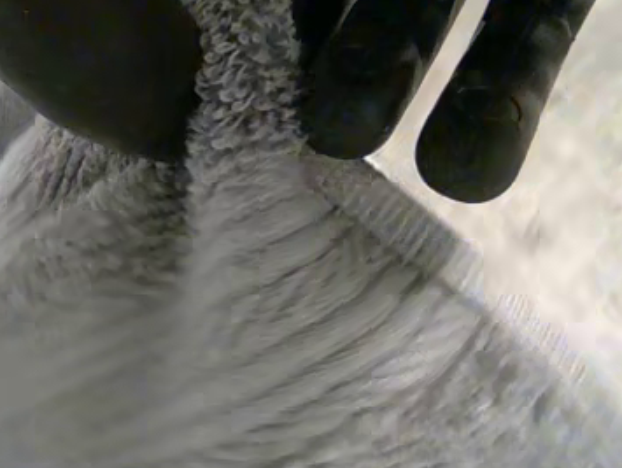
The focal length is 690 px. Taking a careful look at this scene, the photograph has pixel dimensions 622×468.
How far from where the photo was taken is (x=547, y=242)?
2.063 feet

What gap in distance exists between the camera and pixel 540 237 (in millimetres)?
631

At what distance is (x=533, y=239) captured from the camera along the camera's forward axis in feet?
2.084

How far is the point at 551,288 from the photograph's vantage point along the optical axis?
24.89 inches

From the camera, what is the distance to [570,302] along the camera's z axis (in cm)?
62.6

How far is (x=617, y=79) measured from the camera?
1.908 ft

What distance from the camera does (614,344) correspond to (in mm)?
611
